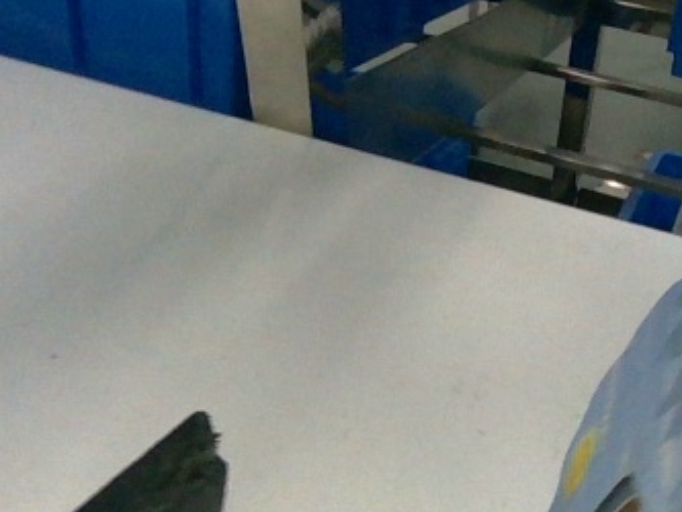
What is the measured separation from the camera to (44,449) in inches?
12.62

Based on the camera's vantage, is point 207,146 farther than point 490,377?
Yes

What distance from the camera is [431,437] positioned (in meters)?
0.31

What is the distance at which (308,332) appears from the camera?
0.36m

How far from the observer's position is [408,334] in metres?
0.36

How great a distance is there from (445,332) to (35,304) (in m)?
0.18

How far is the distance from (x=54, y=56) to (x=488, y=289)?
15.74 inches

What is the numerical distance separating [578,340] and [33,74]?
14.40 inches

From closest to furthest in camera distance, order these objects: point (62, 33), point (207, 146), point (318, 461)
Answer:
1. point (318, 461)
2. point (207, 146)
3. point (62, 33)

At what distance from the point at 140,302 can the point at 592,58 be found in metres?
0.85

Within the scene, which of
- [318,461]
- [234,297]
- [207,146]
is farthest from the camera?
[207,146]

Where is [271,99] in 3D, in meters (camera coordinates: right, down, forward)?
(-0.038, -0.089, 0.474)

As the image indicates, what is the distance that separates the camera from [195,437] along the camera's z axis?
9.6 centimetres

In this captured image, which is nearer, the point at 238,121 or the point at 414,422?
the point at 414,422

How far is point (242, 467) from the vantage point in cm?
30.9

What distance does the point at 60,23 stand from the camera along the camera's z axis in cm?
60.0

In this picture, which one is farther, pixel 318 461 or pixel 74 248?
pixel 74 248

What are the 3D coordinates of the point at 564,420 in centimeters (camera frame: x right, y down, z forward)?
(8.8, 6.5, 31.6)

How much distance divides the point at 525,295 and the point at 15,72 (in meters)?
0.34

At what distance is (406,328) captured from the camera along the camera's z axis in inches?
14.10

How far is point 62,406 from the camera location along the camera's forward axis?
33.6 centimetres

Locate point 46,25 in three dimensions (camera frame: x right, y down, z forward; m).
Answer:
(-0.206, -0.163, 0.609)

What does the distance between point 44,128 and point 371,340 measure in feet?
0.82
